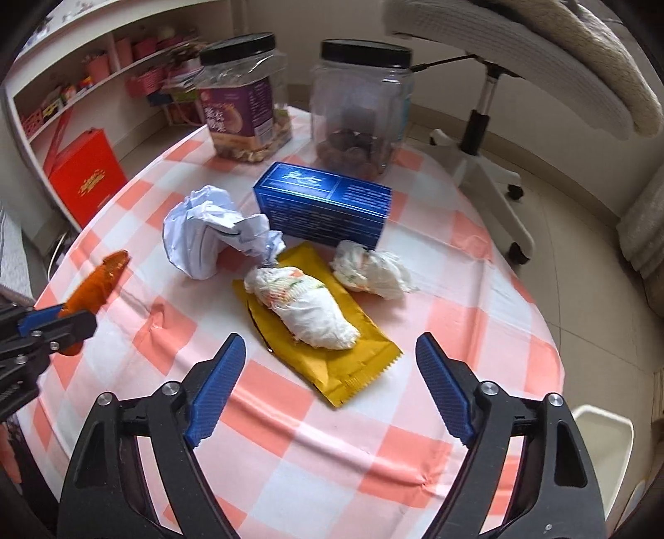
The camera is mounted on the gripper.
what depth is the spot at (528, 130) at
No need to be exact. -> Estimated at 28 inches.
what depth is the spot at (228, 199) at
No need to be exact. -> Estimated at 8 inches.
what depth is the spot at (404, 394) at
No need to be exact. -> Estimated at 6 inches.
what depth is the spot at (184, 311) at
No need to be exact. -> Estimated at 8 inches.
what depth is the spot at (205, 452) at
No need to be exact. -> Estimated at 5 inches.
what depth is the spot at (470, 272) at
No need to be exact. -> Estimated at 8 inches.
